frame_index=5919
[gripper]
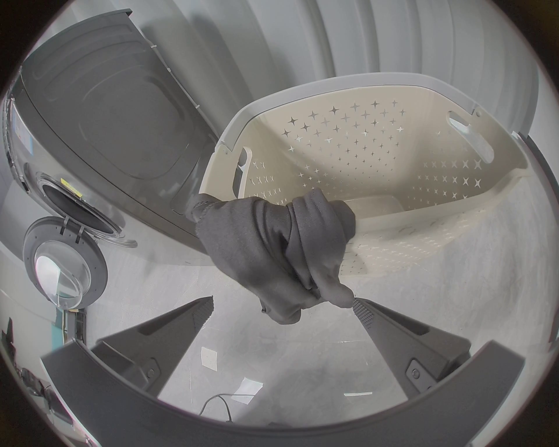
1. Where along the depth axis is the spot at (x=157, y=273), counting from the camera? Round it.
about 25 inches
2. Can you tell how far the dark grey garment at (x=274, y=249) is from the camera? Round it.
about 4 inches
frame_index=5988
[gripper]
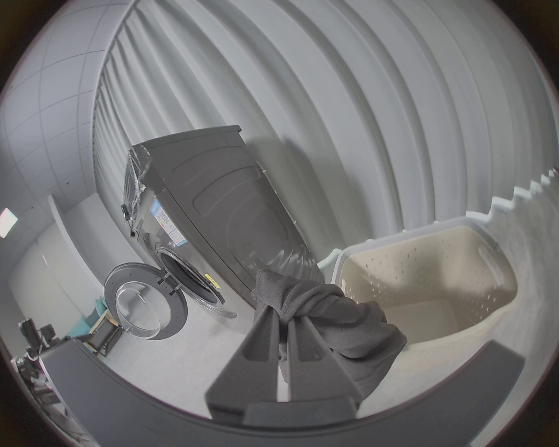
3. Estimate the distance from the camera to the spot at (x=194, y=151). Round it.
about 13 inches
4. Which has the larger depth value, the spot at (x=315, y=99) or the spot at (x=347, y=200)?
the spot at (x=347, y=200)
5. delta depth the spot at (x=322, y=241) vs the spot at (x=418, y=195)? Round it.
about 14 inches
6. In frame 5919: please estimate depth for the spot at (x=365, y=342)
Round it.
about 11 inches
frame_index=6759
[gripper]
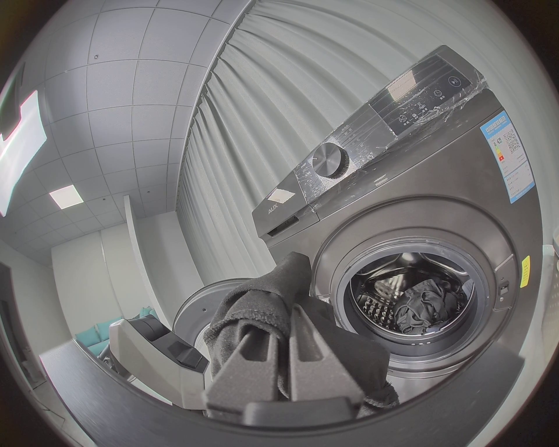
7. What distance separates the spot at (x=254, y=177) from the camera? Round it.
about 47 inches
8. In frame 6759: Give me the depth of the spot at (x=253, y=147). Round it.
about 45 inches
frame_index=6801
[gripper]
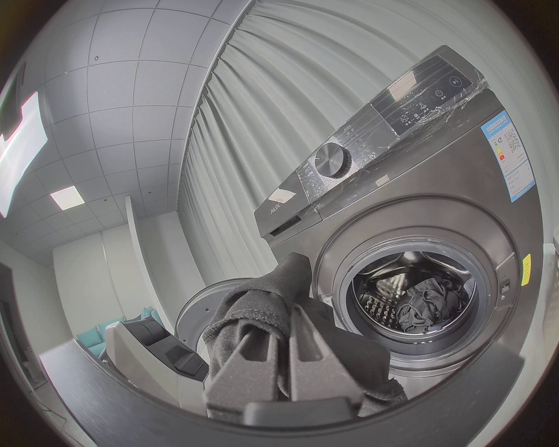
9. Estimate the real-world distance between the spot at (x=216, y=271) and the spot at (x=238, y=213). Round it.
about 61 inches
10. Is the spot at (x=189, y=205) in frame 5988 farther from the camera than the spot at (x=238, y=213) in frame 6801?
nope
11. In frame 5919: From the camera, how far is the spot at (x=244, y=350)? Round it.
about 14 inches
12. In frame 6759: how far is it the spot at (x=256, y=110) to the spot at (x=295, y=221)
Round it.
about 43 inches
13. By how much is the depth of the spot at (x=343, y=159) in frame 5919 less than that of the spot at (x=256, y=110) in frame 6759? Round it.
26 inches
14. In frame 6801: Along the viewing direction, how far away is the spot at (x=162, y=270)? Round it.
about 118 inches
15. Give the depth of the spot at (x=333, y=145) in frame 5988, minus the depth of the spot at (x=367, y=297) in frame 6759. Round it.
4 inches
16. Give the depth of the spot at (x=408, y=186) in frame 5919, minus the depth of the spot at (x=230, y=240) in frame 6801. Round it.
-56 inches
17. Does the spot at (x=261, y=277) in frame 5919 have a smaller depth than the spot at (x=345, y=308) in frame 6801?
yep
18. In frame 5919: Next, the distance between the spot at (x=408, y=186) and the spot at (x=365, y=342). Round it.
about 16 inches
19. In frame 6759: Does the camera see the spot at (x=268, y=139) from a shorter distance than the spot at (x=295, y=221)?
nope
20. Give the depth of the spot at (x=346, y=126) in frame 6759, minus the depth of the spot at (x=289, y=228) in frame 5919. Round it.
5 inches
